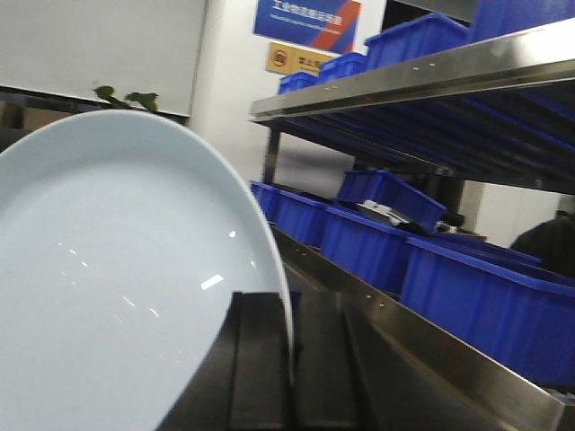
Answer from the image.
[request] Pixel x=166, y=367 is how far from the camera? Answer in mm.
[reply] about 169mm
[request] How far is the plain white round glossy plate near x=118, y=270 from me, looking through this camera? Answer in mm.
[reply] about 179mm
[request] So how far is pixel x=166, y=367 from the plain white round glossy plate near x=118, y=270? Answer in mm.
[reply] about 43mm
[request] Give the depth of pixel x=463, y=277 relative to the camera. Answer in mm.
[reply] about 895mm
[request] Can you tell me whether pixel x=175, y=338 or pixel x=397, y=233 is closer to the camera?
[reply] pixel x=175, y=338
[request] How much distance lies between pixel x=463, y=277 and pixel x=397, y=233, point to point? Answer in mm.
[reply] about 313mm
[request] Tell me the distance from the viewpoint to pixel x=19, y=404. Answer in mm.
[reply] about 168mm
